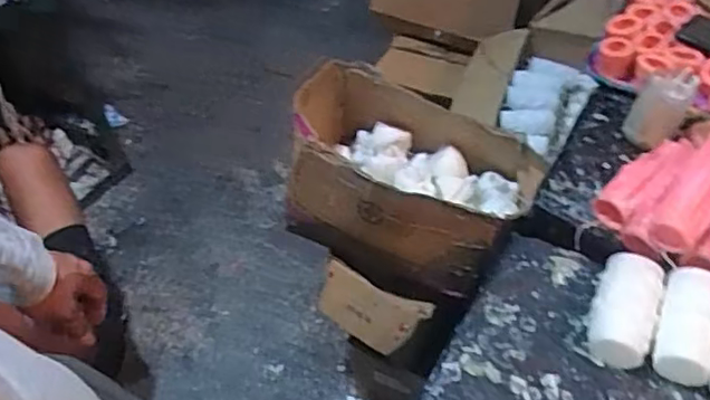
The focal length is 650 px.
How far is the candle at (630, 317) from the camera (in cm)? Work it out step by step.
Edge pixels: (640, 255), (610, 366)
Real span ≈ 13.0 cm
Span in the image = √((640 − 610)² + (366 − 255)²) = 115 px
Distance = focal length × real span / span in the image = 650 × 13.0 / 115 = 73.5 cm
